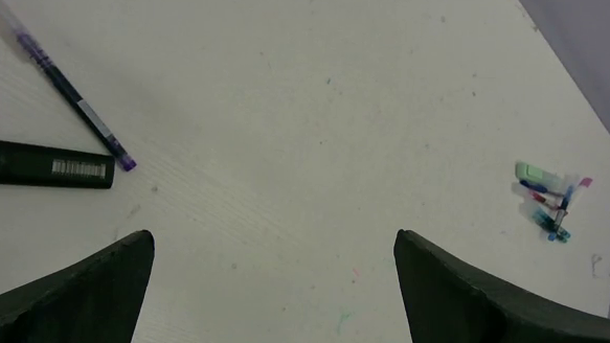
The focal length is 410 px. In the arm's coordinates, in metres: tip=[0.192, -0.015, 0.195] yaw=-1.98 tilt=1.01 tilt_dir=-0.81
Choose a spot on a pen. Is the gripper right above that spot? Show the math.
Pen: at (59, 81)
Going straight down, the gripper lands at: (154, 215)
Offset right in the picture ≈ -0.067 m
Offset up in the picture ≈ 0.093 m
Picture right, in the arm's axes = (cos(yaw), sin(yaw)) = (cos(-1.98), sin(-1.98)) = (-0.398, -0.917)
Picture up, in the arm's axes = (-sin(yaw), cos(yaw)) = (0.917, -0.398)
Move = offset right · picture right + offset up · picture up = -0.067 · (-0.398, -0.917) + 0.093 · (0.917, -0.398) = (0.112, 0.024) m
Target = tip + move = (0.192, -0.015) + (0.112, 0.024) = (0.304, 0.009) m
Distance to move = √(0.112² + 0.024²) = 0.115 m
Lined up (within 0.02 m)? 0.115 ≥ 0.02, so no
